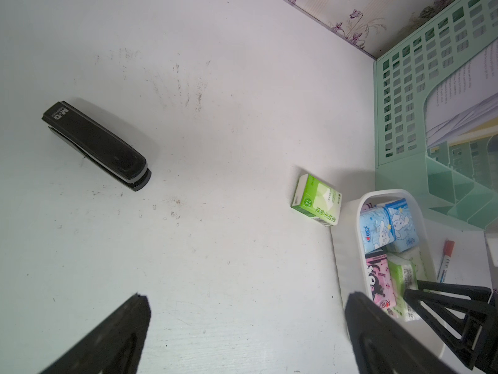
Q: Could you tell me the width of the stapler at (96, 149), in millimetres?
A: 32 millimetres.
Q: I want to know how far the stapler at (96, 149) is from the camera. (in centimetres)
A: 20.4 centimetres.
